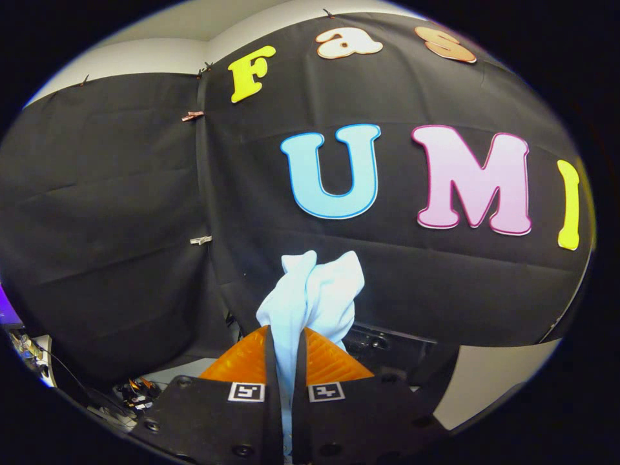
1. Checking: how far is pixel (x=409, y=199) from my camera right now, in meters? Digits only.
0.522
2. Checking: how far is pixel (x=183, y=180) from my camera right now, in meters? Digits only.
0.861
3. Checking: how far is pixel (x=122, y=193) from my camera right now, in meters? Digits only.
0.623
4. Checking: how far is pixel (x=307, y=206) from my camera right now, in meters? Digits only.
0.695
